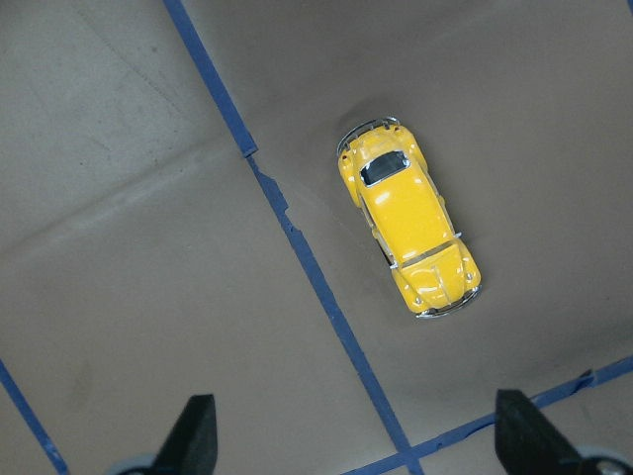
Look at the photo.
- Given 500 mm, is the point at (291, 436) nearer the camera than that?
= yes
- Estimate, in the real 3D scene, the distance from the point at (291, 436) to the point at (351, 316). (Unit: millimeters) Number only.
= 99
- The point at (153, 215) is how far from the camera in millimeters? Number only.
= 306
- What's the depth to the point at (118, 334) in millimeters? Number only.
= 323
